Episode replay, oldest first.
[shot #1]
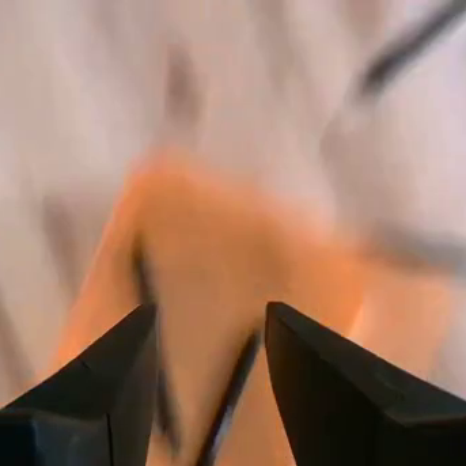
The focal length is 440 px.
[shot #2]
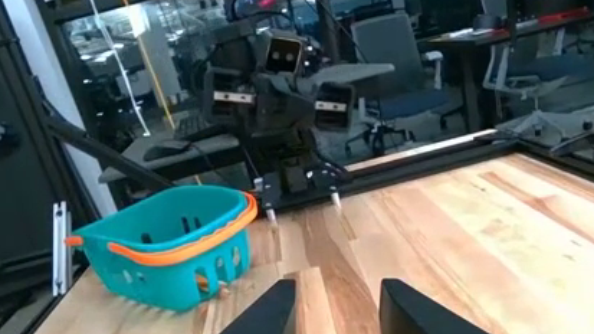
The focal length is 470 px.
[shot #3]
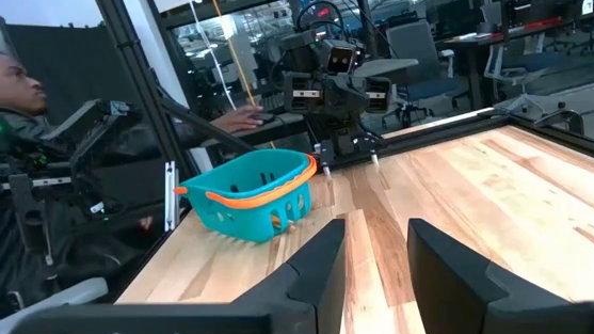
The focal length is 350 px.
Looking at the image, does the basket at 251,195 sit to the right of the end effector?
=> No
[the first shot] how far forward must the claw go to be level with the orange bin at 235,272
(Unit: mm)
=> 175
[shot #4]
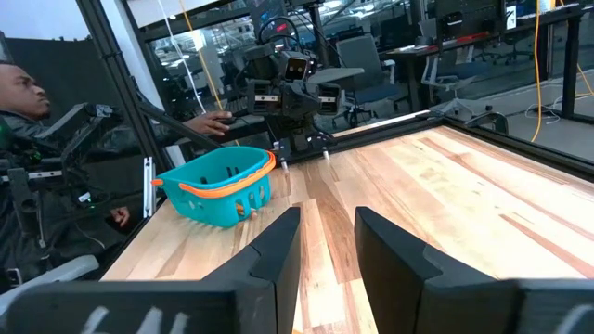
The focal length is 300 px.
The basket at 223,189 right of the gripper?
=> No
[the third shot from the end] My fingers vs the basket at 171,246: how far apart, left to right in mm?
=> 137 left
